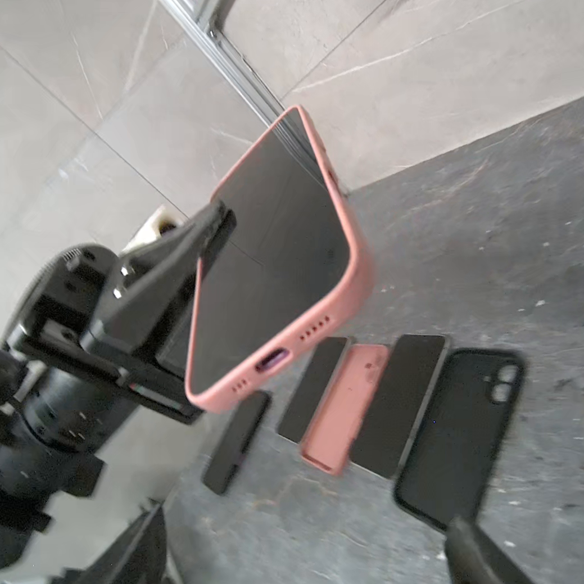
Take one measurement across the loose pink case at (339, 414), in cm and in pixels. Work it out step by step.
True size ~ 15.2 cm
Opposite edges: (317, 468), (370, 344)
Apparent size = sqrt((370 - 317)**2 + (468 - 344)**2) = 135 px
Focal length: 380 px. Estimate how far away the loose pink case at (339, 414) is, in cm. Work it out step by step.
Distance from the camera = focal length * true size / apparent size = 380 * 15.2 / 135 = 42.8 cm
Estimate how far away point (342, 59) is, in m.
0.64
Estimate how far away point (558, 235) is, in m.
0.37
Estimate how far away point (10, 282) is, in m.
0.59
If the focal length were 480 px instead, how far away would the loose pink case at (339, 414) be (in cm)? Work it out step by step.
Distance from the camera = focal length * true size / apparent size = 480 * 15.2 / 135 = 54.0 cm
